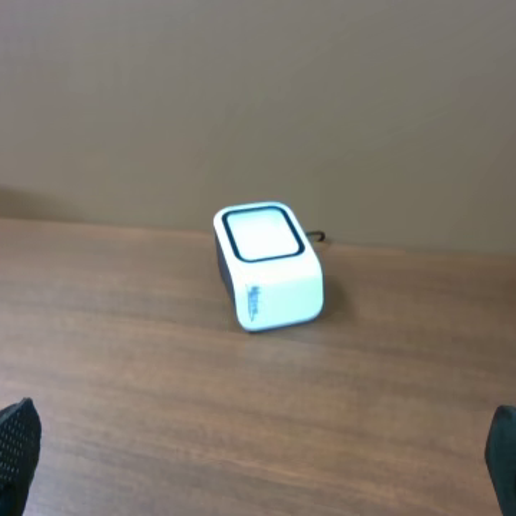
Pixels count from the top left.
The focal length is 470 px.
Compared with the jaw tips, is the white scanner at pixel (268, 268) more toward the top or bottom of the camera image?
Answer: top
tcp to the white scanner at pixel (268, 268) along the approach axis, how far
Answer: 32.8 cm
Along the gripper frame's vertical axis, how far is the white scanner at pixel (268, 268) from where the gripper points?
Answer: down by 12.3 cm
